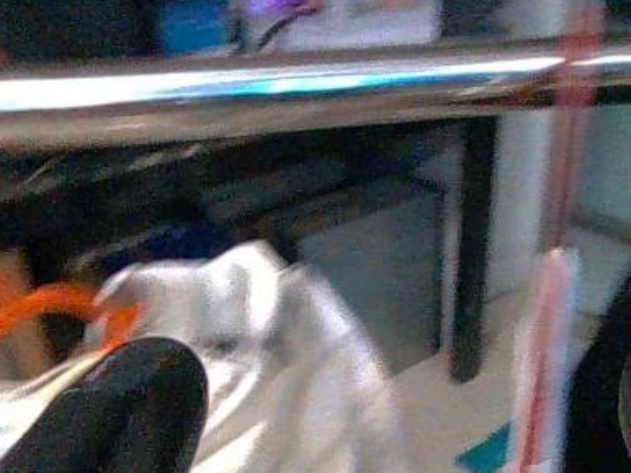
Depth reading at the surface at (111, 243)? I need it in centimeters.
95.2 centimetres
Say how far the surface at (389, 444) is from the surface at (92, 403). I need it in centimeters.
33.6 centimetres
How far off is the surface at (321, 463) from whoever took this picture? I need it in centimeters.
33.0 centimetres
What's the camera's distance to the surface at (62, 439)? I need it in centimeters.
7.1 centimetres
What's the as-the-crow-flies distance from the surface at (321, 463) to the surface at (62, 439)? I need it in centimeters.
27.7 centimetres
what is distance of the surface at (92, 403) to the camera
I need it in centimeters.
7.7 centimetres
Work out how far the surface at (438, 15) is from the camera's viewpoint. I need it in centimeters.
100.5 centimetres
